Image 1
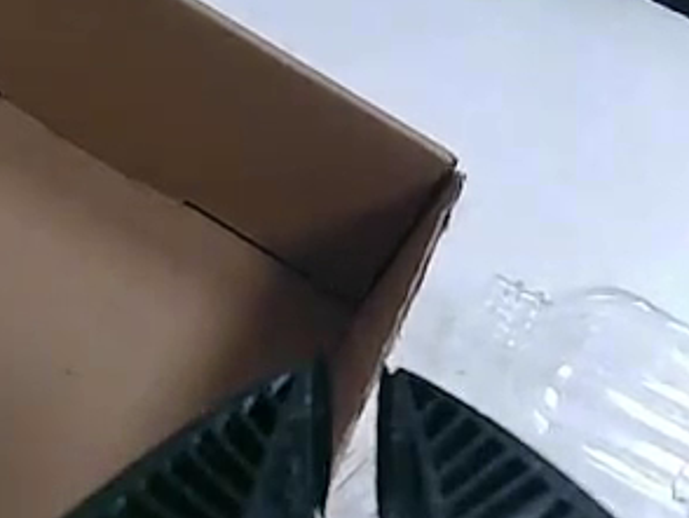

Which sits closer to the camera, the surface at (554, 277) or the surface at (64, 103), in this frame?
the surface at (64, 103)
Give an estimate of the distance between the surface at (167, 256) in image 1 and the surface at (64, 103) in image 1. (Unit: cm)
4.3 centimetres
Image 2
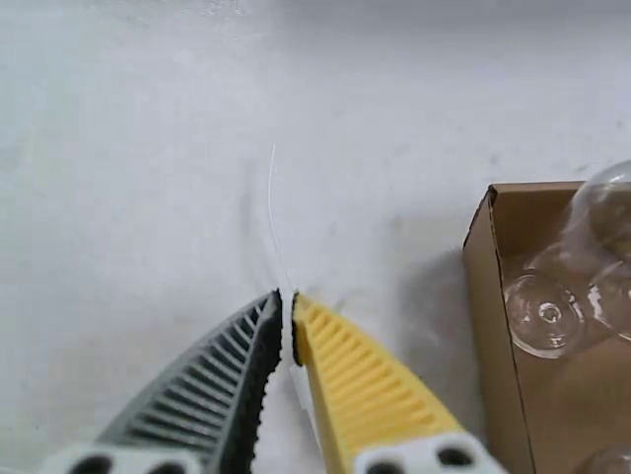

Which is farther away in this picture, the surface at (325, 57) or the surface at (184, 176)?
the surface at (325, 57)
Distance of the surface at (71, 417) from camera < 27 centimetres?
yes
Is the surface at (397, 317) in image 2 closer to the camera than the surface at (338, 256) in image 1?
yes
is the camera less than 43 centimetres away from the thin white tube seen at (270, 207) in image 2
yes
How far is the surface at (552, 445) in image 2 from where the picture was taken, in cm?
17.6 centimetres
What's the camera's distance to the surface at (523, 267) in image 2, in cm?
20.5 centimetres
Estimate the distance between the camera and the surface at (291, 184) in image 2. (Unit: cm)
23.0 centimetres
